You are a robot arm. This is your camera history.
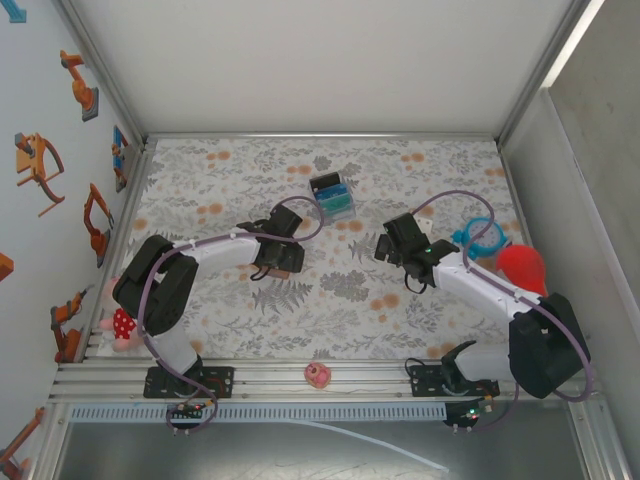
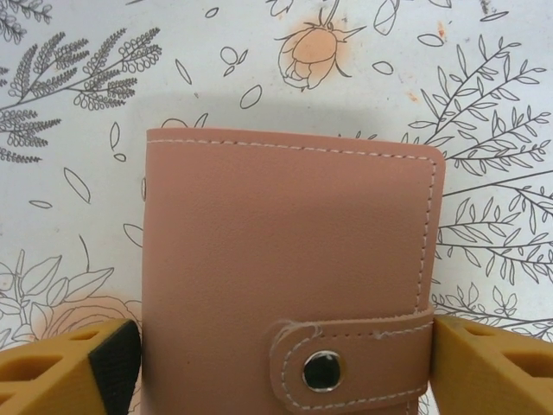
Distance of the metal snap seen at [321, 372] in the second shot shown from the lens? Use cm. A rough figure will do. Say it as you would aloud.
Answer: seven centimetres
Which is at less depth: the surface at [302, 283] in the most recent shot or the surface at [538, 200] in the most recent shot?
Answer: the surface at [302, 283] in the most recent shot
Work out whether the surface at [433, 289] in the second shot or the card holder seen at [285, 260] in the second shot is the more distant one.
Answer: the surface at [433, 289] in the second shot
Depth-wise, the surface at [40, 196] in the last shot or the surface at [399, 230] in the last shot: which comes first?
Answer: the surface at [399, 230] in the last shot
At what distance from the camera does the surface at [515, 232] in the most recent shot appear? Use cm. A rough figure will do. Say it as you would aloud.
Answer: ten centimetres
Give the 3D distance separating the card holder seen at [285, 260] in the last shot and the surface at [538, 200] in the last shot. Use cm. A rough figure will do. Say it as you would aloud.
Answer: eight centimetres
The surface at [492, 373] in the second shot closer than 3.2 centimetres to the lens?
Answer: no
